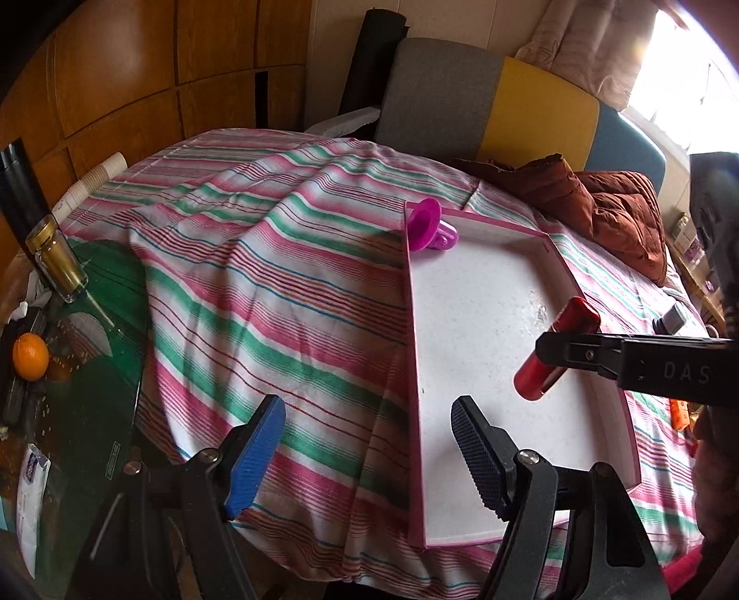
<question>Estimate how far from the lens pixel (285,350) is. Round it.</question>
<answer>Around 20 cm</answer>
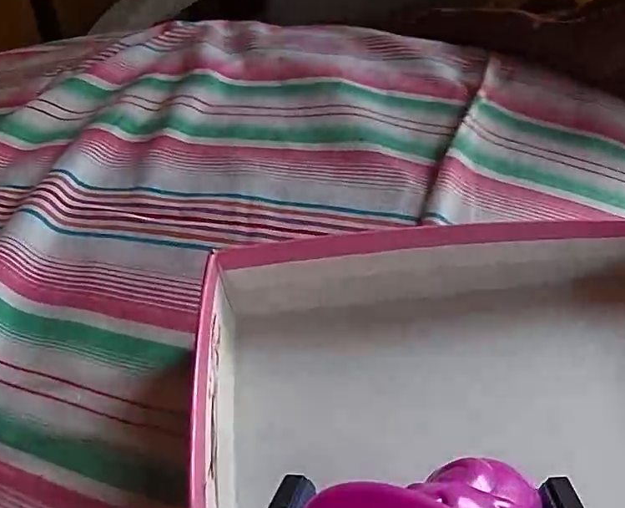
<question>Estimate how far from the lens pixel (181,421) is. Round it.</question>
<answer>Around 17 cm</answer>
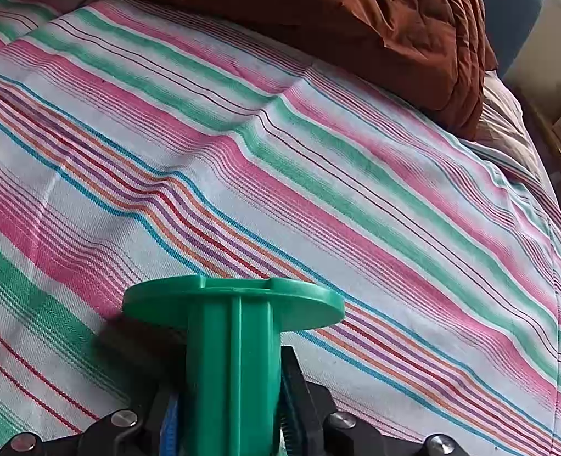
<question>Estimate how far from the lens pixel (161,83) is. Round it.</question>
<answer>Around 19 cm</answer>
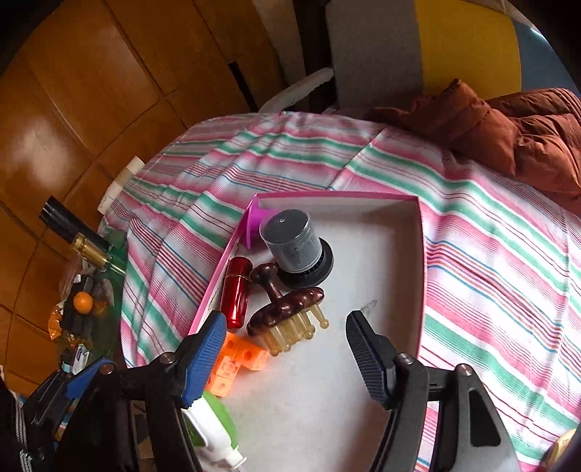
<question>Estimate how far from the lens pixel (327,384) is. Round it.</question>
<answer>Around 15 cm</answer>
